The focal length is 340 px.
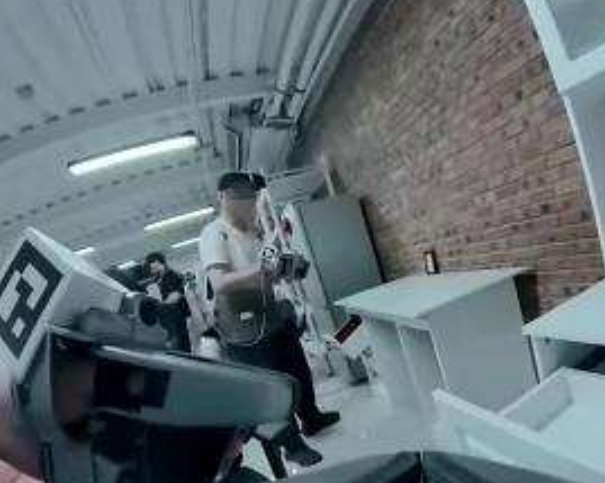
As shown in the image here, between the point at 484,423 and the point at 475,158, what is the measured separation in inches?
53.78

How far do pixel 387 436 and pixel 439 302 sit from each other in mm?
992

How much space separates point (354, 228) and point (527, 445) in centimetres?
242.3

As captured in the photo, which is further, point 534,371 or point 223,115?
point 223,115

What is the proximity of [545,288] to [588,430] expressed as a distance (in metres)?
0.922

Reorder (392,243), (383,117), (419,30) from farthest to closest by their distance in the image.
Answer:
(392,243) > (383,117) > (419,30)

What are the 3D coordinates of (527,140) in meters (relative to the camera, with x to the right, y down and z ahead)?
(0.855, -0.434, 1.125)

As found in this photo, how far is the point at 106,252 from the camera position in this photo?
4.498 m

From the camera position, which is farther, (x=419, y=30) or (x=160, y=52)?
(x=160, y=52)

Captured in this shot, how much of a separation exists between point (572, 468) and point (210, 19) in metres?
2.987

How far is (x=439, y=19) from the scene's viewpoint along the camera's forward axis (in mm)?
1451

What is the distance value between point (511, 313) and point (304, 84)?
8.003 feet

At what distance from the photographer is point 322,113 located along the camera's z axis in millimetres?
3236

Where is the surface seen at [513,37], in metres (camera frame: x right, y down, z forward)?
(0.760, -0.846, 1.067)

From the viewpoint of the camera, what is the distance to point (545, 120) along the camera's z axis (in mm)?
1020

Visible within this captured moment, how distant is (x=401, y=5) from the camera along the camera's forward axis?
5.656ft

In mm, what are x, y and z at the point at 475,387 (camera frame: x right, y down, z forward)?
(648, 574, 1118)

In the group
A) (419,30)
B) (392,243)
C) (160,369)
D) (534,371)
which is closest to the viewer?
(160,369)

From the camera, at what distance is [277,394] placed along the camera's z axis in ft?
0.573

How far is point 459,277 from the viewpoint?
1.544 meters

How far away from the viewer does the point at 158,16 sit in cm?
220.3

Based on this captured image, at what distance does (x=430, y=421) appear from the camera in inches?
56.88
